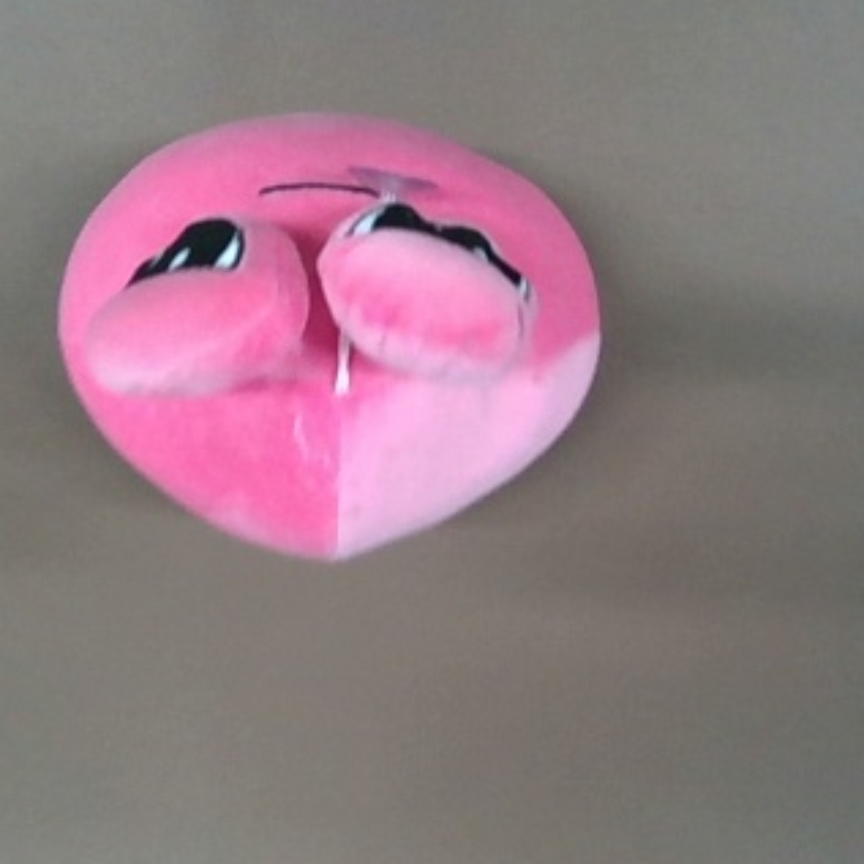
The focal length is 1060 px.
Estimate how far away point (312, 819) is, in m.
0.540
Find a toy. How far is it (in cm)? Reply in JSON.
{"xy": [388, 320], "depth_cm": 25.7}
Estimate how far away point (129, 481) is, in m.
0.468
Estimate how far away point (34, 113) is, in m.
0.408
